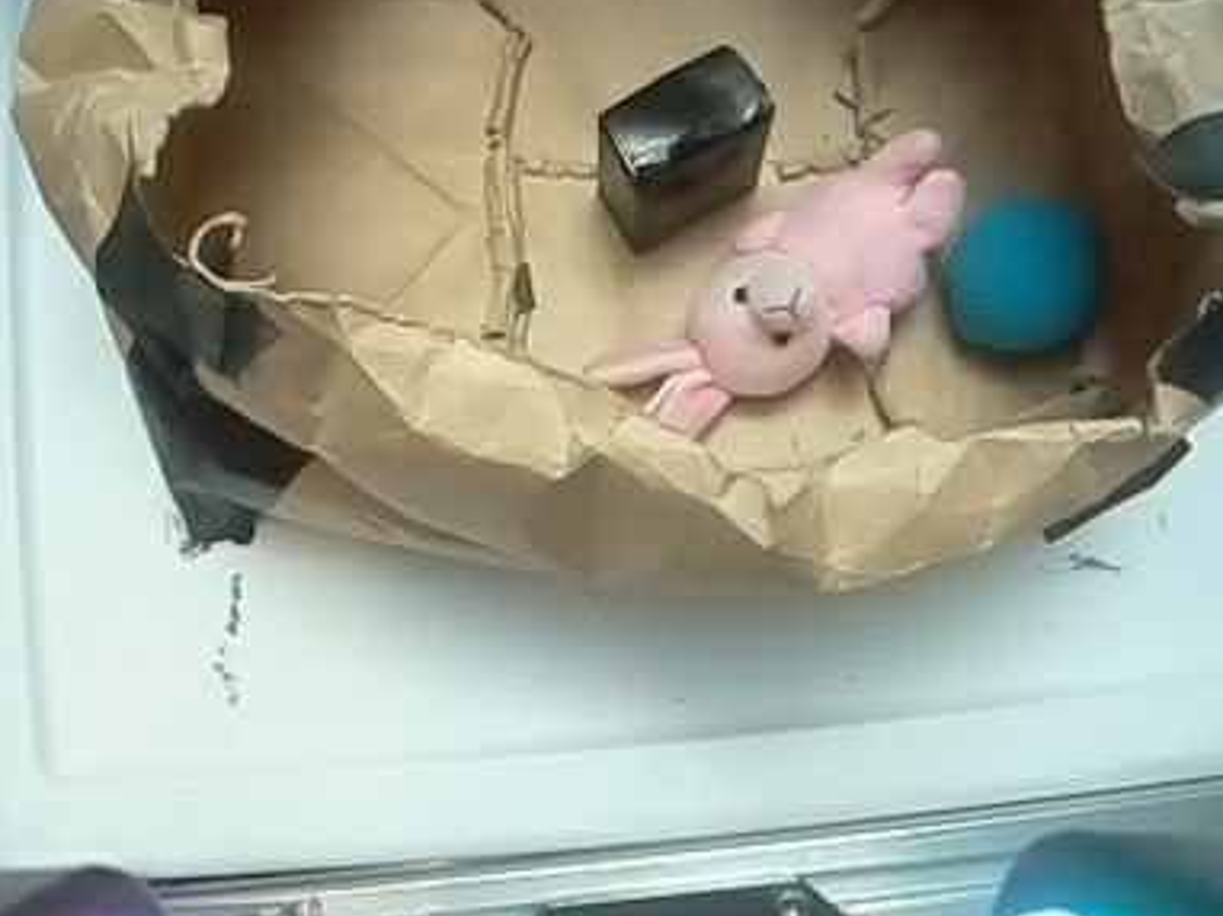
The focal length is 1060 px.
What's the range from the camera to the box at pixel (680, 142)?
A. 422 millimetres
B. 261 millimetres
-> B. 261 millimetres
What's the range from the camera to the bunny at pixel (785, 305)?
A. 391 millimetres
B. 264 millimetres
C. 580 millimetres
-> B. 264 millimetres
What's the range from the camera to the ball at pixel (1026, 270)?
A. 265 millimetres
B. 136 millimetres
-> A. 265 millimetres
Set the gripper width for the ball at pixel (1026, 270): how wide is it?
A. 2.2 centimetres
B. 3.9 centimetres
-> B. 3.9 centimetres
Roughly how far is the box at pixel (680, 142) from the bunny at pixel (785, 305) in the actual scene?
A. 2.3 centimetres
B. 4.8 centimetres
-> B. 4.8 centimetres
